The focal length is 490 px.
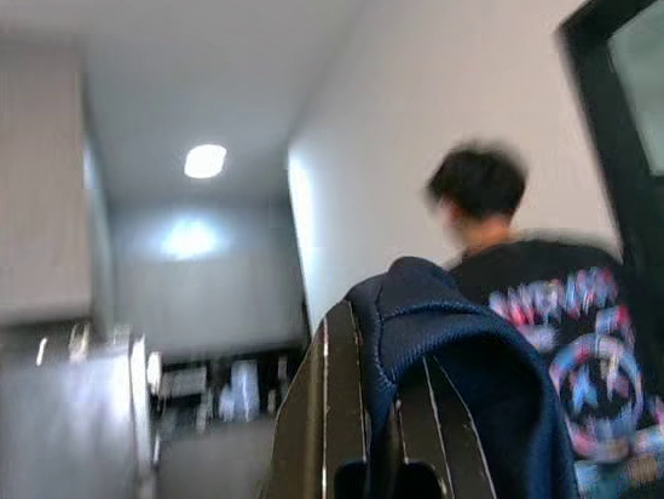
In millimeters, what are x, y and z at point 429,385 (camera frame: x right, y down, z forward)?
(16, 22, 78)

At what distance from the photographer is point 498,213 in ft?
3.90

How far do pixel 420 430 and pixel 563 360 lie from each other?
93.2 cm

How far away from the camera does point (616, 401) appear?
0.89 meters

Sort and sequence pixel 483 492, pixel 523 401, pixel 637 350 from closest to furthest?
pixel 483 492, pixel 523 401, pixel 637 350

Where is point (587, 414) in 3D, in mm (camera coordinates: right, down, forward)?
(451, 292, 866)

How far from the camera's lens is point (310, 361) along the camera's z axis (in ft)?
0.29

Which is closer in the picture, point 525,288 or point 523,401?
point 523,401

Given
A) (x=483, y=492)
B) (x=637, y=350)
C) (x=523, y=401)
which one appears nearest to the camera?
(x=483, y=492)

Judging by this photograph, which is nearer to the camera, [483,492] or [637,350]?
[483,492]

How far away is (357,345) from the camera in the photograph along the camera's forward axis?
3.39 inches

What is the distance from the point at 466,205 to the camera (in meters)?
1.20

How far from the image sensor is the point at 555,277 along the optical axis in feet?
3.17

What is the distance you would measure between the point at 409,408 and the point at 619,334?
3.365 ft

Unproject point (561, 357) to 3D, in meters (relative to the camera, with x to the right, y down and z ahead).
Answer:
(0.418, 0.197, 0.891)

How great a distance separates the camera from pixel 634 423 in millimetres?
884

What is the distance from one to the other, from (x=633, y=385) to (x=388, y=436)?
1.02 m

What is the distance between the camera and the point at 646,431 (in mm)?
889

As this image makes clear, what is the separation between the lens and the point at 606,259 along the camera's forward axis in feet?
3.32

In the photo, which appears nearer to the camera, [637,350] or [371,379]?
[371,379]

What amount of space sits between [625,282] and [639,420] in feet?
0.88

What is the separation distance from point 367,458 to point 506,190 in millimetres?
1205

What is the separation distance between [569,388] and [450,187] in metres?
0.56
